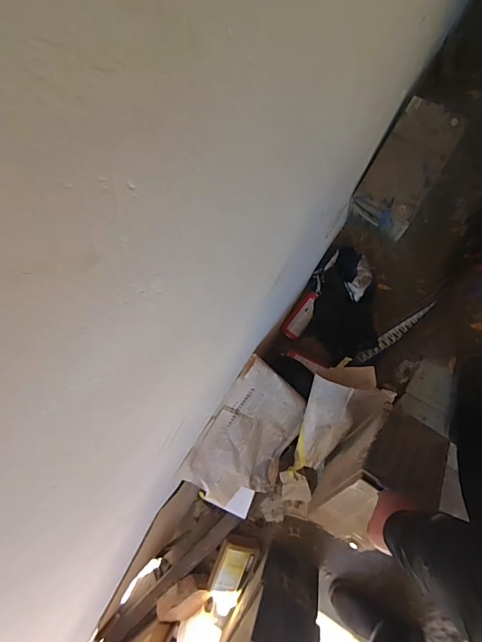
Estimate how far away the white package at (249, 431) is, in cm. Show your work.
Opposite edges: (285, 382), (208, 501)
Real size ≈ 37.1 cm
Size in pixels = √((285 − 208)² + (501 − 382)²) = 142 px
Focal length ≈ 380 px
Distance from the camera = focal length × real size ÷ size in pixels = 380 × 37.1 ÷ 142 = 99.3 cm
